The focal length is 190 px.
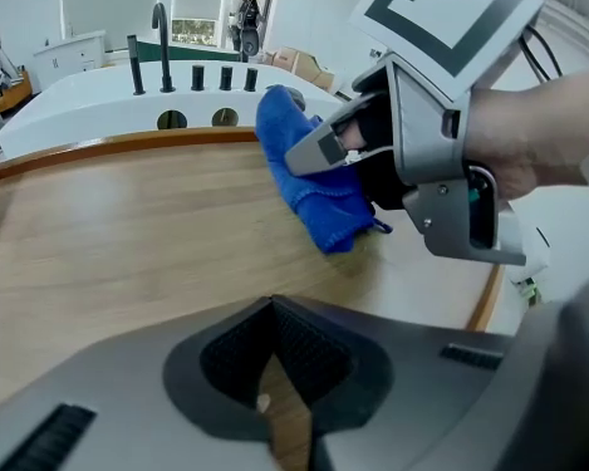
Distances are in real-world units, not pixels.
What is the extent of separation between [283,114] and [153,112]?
2.001ft

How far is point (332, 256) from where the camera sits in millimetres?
149

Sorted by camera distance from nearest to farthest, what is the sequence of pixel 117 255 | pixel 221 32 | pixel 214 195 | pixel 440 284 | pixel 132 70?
pixel 117 255 < pixel 214 195 < pixel 440 284 < pixel 132 70 < pixel 221 32

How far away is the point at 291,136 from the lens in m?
0.155

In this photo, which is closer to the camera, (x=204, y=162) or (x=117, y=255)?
(x=117, y=255)

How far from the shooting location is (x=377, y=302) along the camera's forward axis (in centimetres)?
14.2

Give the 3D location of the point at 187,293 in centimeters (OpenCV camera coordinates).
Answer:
(-6.3, 3.7, 10.3)

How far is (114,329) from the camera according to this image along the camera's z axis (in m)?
0.080

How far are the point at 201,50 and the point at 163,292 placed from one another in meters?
2.327

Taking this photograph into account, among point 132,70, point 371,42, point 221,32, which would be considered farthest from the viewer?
point 371,42

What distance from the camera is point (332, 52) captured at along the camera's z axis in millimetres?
2644

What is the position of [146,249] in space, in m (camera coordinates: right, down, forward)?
(-0.097, 0.012, 0.104)

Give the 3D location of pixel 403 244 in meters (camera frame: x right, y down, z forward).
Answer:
(0.110, 0.011, 0.182)

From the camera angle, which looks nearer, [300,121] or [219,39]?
[300,121]

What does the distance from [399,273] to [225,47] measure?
376.3 centimetres

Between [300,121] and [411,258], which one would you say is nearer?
[300,121]

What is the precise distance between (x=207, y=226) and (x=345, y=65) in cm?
410.1

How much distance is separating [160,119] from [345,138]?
692mm

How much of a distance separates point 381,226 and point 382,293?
68 millimetres

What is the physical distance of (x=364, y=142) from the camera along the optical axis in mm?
105

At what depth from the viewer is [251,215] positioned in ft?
0.475

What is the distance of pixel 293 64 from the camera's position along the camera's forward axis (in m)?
1.906

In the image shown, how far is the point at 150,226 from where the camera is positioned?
0.367ft
